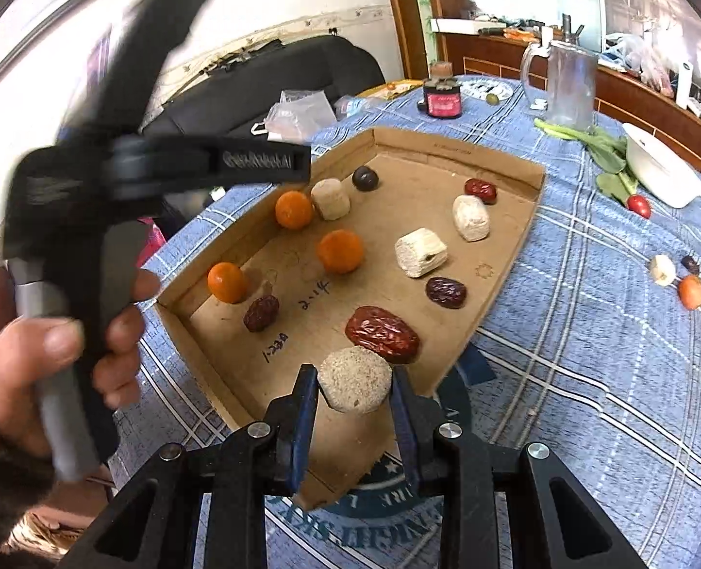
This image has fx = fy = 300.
**In the actual world, the big red date at (383, 333) is how far from the surface at (480, 224)? [cm]**
12 cm

**In the actual world, the blue checked tablecloth at (598, 349) is how far from the surface at (418, 82)? [cm]**
128 cm

**In the actual world, the surface at (488, 105) is how far from the surface at (206, 482)? [cm]**
57 cm

**In the actual world, the surface at (447, 276) is how far from the surface at (204, 282)? [cm]**
20 cm

**Distance from camera to the big red date at (383, 333): does it exceed 30 cm? Return a boolean.**
False

